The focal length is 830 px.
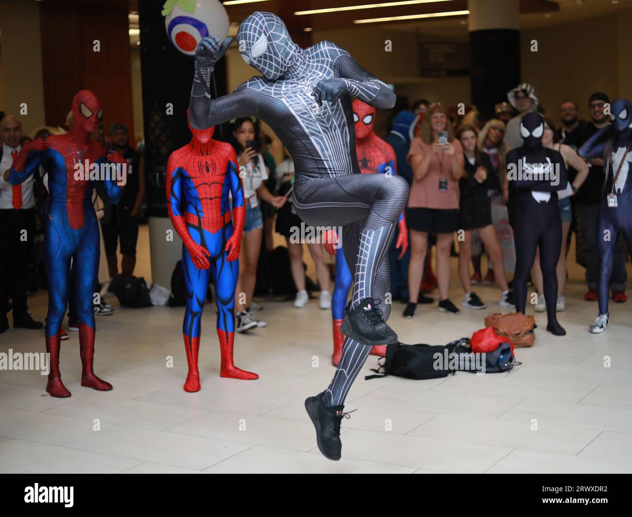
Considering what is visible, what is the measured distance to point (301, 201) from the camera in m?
3.41

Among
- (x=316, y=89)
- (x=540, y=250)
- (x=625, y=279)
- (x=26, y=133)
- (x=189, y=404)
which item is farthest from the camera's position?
(x=26, y=133)

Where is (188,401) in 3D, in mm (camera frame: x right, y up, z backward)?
(-757, -849, -4969)

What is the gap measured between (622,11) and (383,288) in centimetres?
1709

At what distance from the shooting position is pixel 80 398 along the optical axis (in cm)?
508

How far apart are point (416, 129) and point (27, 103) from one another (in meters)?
8.21

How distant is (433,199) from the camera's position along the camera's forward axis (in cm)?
720

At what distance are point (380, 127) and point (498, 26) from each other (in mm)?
5078

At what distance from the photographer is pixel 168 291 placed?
8266 millimetres

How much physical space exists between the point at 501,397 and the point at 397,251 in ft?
10.8

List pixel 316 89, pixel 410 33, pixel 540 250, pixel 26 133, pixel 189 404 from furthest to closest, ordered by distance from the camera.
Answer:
pixel 410 33
pixel 26 133
pixel 540 250
pixel 189 404
pixel 316 89

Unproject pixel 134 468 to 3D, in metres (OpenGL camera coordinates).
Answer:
(-0.82, -0.95, -3.76)

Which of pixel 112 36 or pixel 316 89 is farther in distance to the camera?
pixel 112 36

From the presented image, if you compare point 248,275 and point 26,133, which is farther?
point 26,133

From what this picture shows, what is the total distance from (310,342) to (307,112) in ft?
10.9

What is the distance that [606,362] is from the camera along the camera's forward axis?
556cm

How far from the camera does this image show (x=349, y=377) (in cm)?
335

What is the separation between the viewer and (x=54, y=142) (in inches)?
197

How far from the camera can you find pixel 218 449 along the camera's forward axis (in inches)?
157

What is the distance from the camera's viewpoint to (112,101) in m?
14.9

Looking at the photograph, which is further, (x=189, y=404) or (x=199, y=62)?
(x=189, y=404)

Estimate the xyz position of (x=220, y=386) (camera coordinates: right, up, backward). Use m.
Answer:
(-0.60, -0.81, -5.27)

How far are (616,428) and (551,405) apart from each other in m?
0.49
